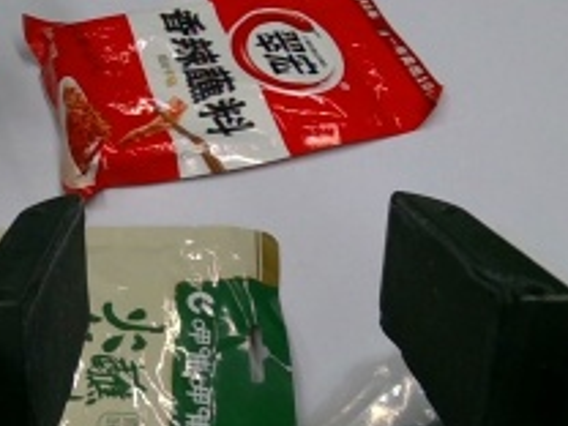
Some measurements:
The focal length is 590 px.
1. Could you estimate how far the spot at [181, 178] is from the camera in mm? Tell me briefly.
Looks like 301 mm.
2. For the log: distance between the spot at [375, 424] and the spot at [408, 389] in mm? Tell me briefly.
About 21 mm, straight-line.
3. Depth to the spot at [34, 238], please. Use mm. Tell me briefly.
Estimated at 79 mm.
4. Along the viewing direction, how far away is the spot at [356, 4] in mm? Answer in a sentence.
The camera is 392 mm from the spot at [356, 4].
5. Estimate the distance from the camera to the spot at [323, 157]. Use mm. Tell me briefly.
Around 317 mm.
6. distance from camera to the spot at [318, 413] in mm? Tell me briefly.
Somewhere near 237 mm.
